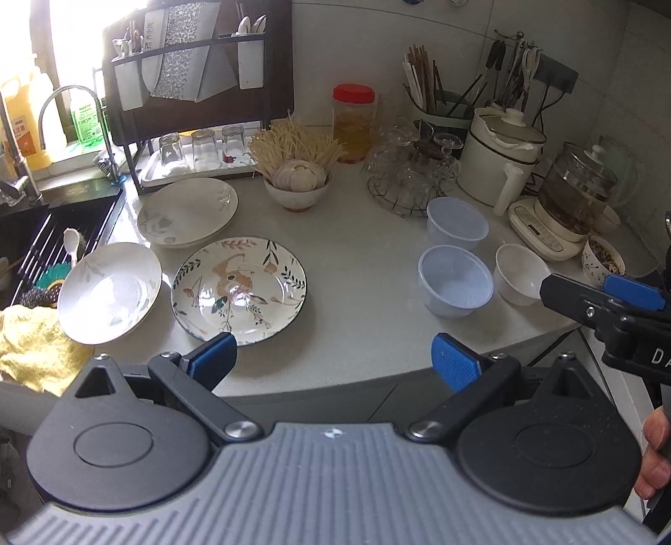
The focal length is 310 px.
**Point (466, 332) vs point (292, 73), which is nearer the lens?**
point (466, 332)

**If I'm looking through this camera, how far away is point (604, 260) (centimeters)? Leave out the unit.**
53.1

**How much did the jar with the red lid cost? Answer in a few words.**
Can't tell from the photo.

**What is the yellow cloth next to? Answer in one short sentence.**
The yellow cloth is next to the dark sink, at its front edge.

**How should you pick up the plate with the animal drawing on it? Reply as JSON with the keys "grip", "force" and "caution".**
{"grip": "pinch the rim from one side", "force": "gentle but firm enough to prevent slipping", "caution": "it may be breakable, so keep it level and avoid knocking it against other dishes"}

